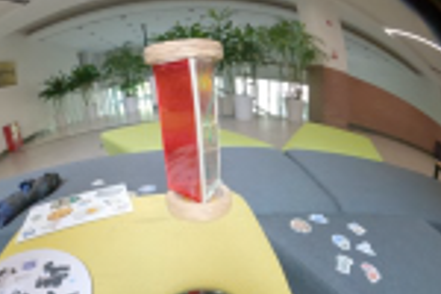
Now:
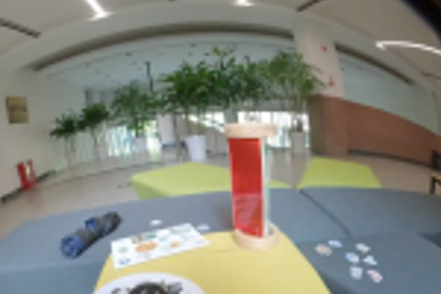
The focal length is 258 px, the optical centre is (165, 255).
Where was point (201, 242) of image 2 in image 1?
[123, 208]
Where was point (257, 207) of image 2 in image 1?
[192, 161]
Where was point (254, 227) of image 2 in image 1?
[189, 189]
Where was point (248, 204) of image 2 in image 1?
[181, 156]
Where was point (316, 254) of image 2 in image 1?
[289, 231]
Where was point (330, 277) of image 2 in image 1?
[303, 267]
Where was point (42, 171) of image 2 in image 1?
[29, 133]
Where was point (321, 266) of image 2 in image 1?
[293, 249]
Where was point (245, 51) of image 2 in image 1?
[246, 18]
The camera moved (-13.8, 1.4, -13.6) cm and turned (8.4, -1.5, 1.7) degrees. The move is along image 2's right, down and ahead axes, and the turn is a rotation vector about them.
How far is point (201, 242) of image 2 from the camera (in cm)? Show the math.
Match in image 1: (123, 208)
Lens distortion: small
With the camera's turn undone = (123, 208) rotated by (-8.4, 1.5, -1.7) degrees = (130, 248)
Shift in x = 130 − 201 = -71 px
Pixels from centre = 130 − 165 = -35 px
Depth = (focal length × move right − pixels from centre × move ahead) / shift = (258 × (-13.8) − (-35) × (-13.6)) / (-71) = (-3560.4 − 476) / (-71) = -4036.4 / (-71) = 56.9 cm
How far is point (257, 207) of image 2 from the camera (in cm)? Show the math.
Match in image 1: (192, 161)
Lens distortion: too large to triangulate
Estimated depth ≈ 47.0 cm
